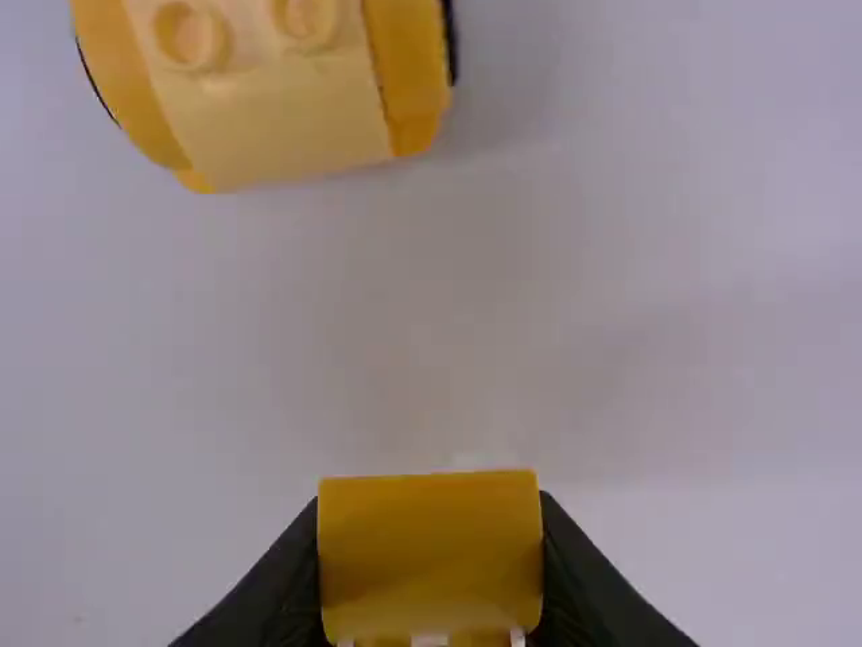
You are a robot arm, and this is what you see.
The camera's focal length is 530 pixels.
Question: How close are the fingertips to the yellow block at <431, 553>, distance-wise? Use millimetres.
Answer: 21

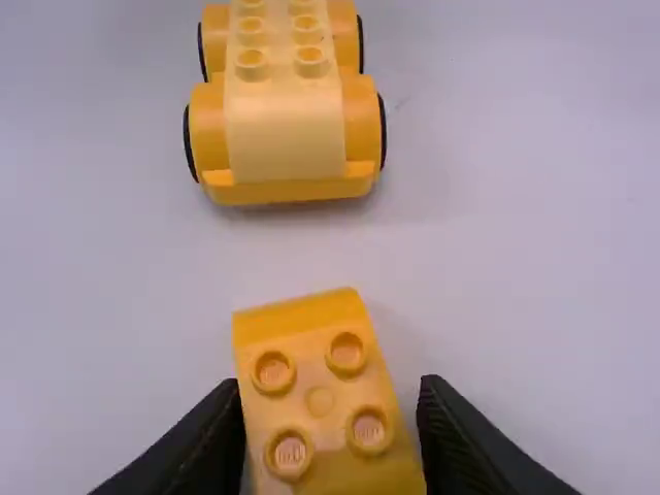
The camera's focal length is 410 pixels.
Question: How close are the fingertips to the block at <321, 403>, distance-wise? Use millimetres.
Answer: 11

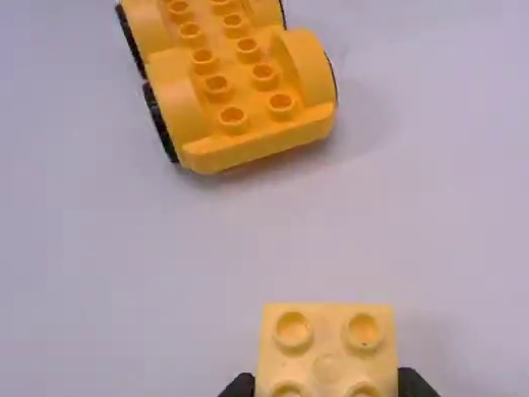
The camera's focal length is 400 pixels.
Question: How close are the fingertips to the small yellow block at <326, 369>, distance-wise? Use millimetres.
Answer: 10

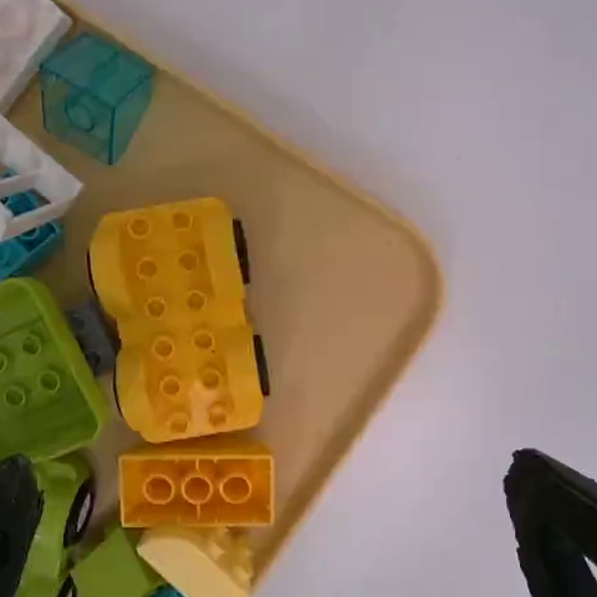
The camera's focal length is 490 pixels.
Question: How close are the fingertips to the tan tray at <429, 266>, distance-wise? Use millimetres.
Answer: 151

